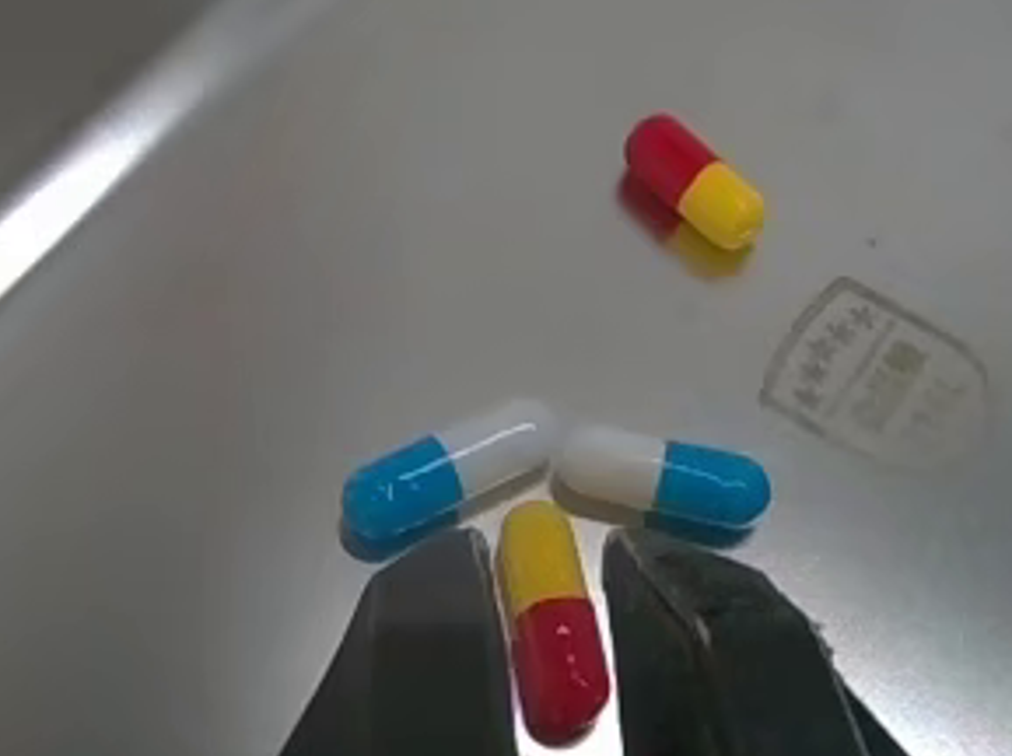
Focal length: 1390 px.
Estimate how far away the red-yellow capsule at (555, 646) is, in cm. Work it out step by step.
Actual span ≈ 2.3 cm
Edges: (527, 502), (574, 739)
Span in the image = √((574 - 527)² + (739 - 502)²) = 242 px
Distance = focal length × actual span / span in the image = 1390 × 2.3 / 242 = 13.2 cm
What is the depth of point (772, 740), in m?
0.07
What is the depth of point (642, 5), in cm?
17.1
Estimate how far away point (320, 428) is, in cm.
14.1
